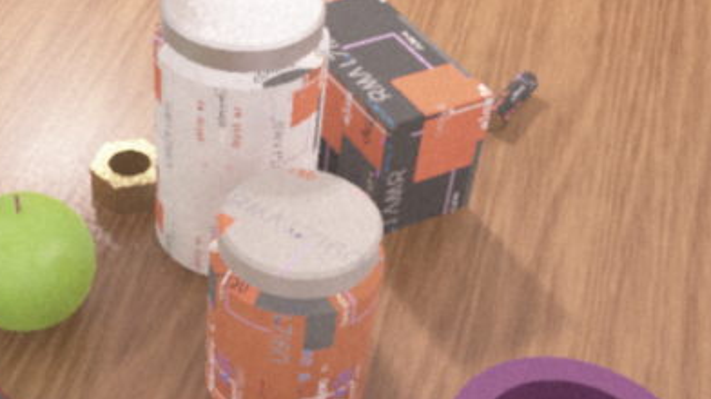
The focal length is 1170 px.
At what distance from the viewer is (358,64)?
0.629m

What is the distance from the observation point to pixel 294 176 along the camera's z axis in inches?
20.06

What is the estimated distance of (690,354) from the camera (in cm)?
60.0

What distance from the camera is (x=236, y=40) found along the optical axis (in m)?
0.514

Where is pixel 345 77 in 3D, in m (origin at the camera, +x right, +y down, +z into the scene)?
(-0.006, -0.064, 0.619)

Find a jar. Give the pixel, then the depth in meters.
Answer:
[292,298], 0.472 meters

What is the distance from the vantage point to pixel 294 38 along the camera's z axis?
520mm

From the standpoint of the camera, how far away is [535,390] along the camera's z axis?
0.516 m

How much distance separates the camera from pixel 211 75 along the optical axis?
0.521m

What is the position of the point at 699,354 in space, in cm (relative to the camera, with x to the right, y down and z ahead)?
(16.6, 7.7, 60.1)

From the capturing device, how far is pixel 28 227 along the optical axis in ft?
1.731
